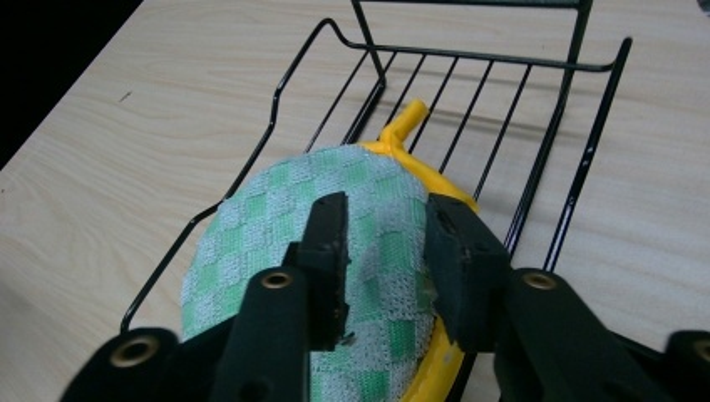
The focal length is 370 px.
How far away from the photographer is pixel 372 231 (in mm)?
117

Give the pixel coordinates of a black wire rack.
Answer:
(468, 54)

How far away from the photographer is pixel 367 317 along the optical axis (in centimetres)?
10.9

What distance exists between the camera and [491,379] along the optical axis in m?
0.147

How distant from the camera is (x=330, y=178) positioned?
0.454 ft

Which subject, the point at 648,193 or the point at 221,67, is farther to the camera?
the point at 221,67

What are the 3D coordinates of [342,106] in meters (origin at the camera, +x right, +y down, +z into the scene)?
(-0.008, -0.063, 0.245)

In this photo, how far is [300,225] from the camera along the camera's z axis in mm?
122

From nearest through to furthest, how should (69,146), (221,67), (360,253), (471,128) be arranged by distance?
(360,253)
(471,128)
(221,67)
(69,146)

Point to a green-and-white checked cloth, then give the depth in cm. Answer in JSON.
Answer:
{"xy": [268, 226], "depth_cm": 13.6}

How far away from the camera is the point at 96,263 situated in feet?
0.857

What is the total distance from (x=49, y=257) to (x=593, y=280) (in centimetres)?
36.5

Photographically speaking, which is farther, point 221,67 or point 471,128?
point 221,67

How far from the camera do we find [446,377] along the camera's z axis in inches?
4.06

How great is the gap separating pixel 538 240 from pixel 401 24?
0.597 ft

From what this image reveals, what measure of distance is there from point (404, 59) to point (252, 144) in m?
0.121

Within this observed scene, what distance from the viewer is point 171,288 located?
226 mm

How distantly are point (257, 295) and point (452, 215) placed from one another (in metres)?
0.048

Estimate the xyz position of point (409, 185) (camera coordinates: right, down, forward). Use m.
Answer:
(0.018, -0.005, 0.121)

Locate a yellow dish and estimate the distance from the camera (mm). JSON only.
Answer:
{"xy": [404, 124], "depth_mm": 161}
